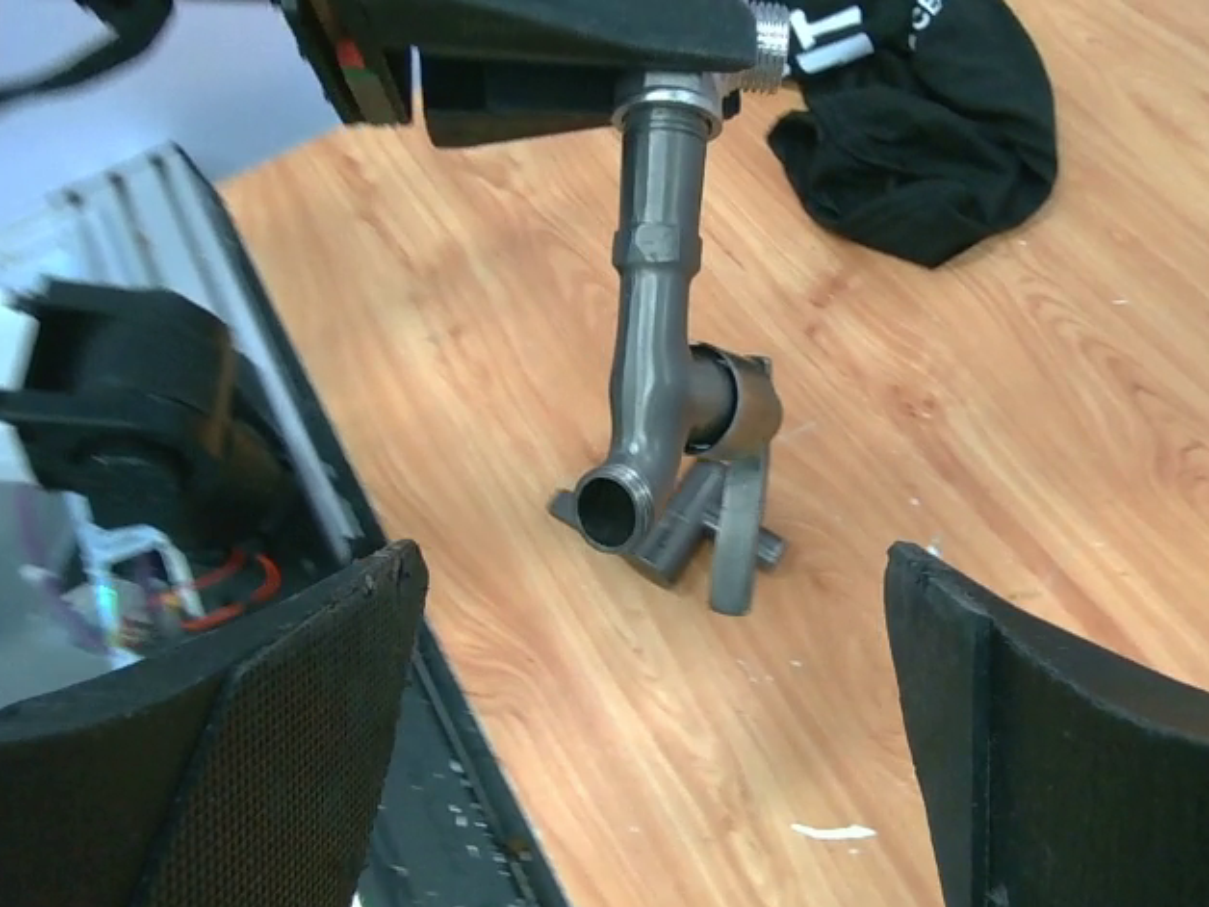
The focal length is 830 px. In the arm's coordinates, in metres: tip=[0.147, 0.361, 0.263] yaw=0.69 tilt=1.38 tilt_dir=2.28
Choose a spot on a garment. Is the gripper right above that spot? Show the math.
Garment: pixel (921, 149)
Spot straight below the gripper: (725, 777)
Error right in the picture ≈ 0.124 m
Error up in the picture ≈ 0.350 m
Picture right, in the arm's axes = (cos(yaw), sin(yaw)) = (cos(0.69), sin(0.69)) = (0.771, 0.637)
Picture up, in the arm's axes = (-sin(yaw), cos(yaw)) = (-0.637, 0.771)
Move = error right × picture right + error up × picture up = 0.124 × (0.771, 0.637) + 0.350 × (-0.637, 0.771) = (-0.127, 0.349) m
New position = tip + move = (0.147, 0.361) + (-0.127, 0.349) = (0.020, 0.710) m
Distance to move = √((-0.127)² + 0.349²) = 0.371 m
Lined up (within 0.02 m)? 0.371 ≥ 0.02, so no
